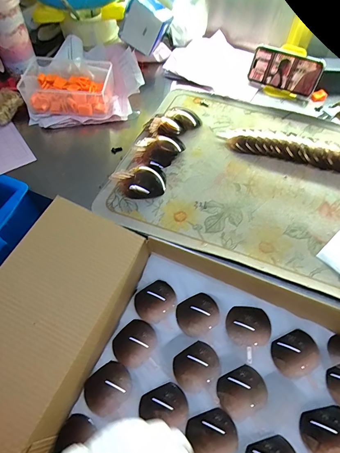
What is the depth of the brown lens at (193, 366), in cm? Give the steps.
Edges: (176, 380), (216, 353)
Physical size parallel to the image plane ~ 7.3 cm
Size in pixels = sqrt((216 - 176)**2 + (380 - 353)**2) = 48 px
Focal length ~ 280 px
Distance = focal length * physical size / size in pixels = 280 * 7.3 / 48 = 42.6 cm
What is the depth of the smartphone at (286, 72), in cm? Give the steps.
Edges: (252, 61), (319, 80)
Physical size parallel to the image plane ~ 16.2 cm
Size in pixels = sqrt((319 - 252)**2 + (80 - 61)**2) = 70 px
Distance = focal length * physical size / size in pixels = 280 * 16.2 / 70 = 64.8 cm
